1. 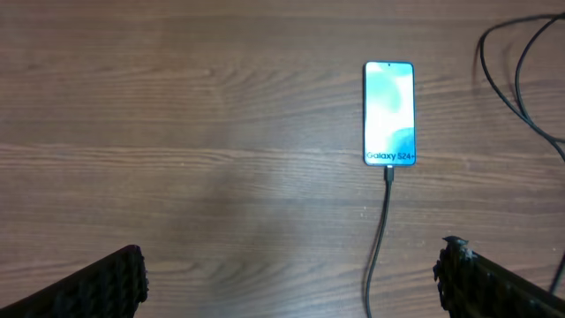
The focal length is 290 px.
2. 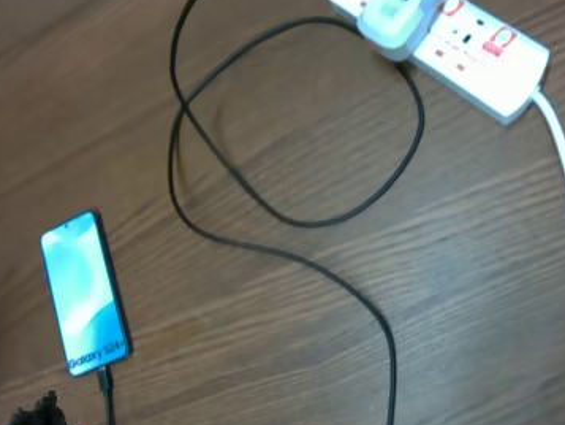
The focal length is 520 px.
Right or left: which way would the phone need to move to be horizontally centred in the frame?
Right.
